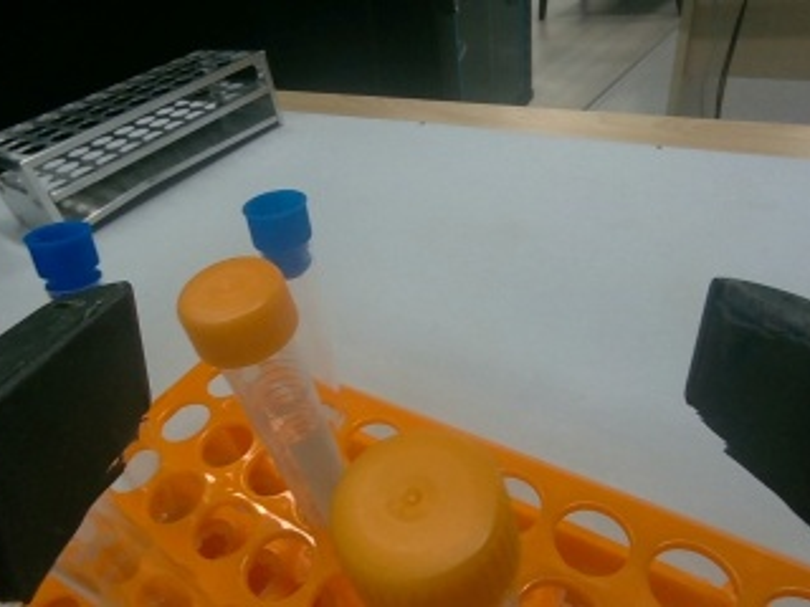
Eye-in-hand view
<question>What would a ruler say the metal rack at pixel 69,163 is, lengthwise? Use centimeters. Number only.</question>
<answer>25.5</answer>
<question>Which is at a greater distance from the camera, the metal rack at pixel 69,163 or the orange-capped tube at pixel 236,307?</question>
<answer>metal rack</answer>
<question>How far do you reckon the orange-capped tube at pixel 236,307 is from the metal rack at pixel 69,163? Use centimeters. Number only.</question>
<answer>40.5</answer>
